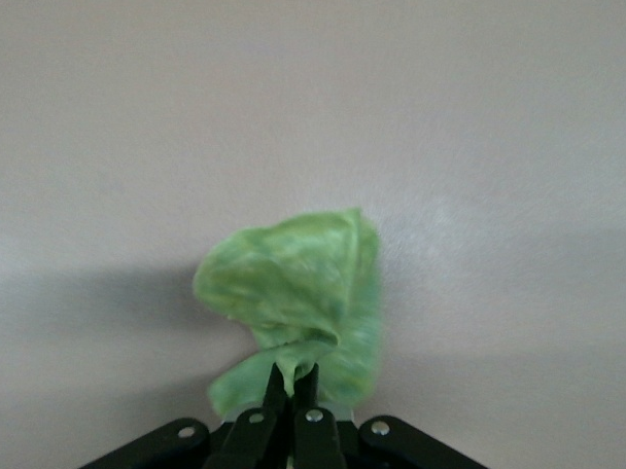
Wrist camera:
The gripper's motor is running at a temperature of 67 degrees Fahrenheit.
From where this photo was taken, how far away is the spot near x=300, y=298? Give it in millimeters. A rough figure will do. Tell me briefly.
175 millimeters, roughly.
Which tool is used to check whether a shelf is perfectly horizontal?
A spirit level
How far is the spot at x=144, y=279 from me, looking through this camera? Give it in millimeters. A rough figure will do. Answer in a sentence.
The spot at x=144, y=279 sits about 190 millimeters away.
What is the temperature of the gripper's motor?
The gripper's motor is at 67 degrees Fahrenheit.
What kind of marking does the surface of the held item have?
Mottled lighter and darker patches
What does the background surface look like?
It is a plain, pale greyish surface with soft shadows on it.
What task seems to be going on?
Gripping a soft, crumpled item
